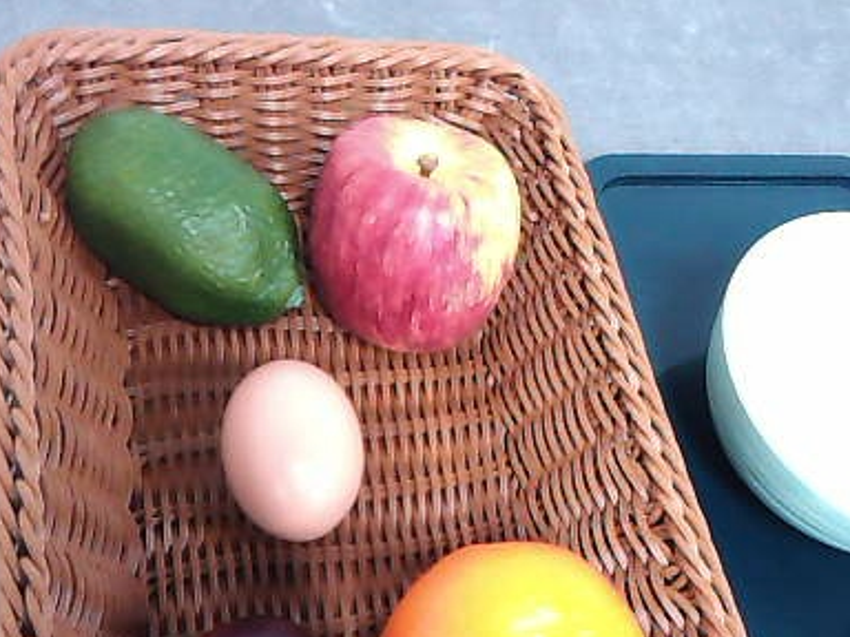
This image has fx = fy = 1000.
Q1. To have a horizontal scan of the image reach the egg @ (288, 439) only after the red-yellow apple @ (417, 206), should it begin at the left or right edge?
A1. right

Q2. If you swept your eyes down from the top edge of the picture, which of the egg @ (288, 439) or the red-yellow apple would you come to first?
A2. the red-yellow apple

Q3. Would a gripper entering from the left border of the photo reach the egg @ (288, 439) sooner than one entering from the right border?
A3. yes

